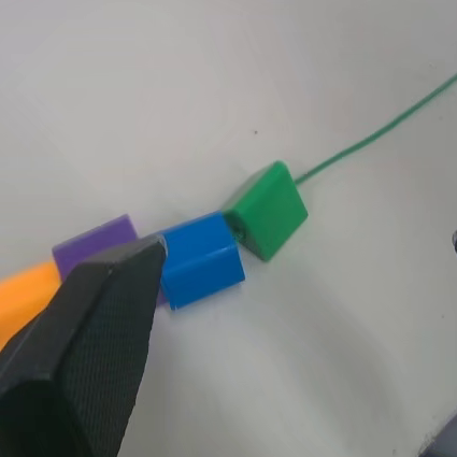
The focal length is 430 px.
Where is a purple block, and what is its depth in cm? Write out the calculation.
Pixel: (114, 232)
Edge pixels: (56, 264), (133, 225)
Span in the image = sqrt((133 - 56)**2 + (264 - 225)**2) = 86 px
Actual span ~ 2.8 cm
Distance = focal length * actual span / span in the image = 430 * 2.8 / 86 = 14.0 cm
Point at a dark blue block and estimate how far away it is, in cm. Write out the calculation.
Pixel: (202, 265)
Edge pixels: (183, 224), (209, 294)
Span in the image = sqrt((209 - 183)**2 + (294 - 224)**2) = 75 px
Actual span ~ 2.7 cm
Distance = focal length * actual span / span in the image = 430 * 2.7 / 75 = 15.5 cm
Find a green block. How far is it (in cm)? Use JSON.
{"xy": [265, 213], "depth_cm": 17.0}
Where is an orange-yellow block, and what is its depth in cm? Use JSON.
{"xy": [9, 304], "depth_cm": 13.3}
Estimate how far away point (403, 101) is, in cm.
23.5
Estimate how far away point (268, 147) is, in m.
0.21
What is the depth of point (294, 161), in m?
0.21
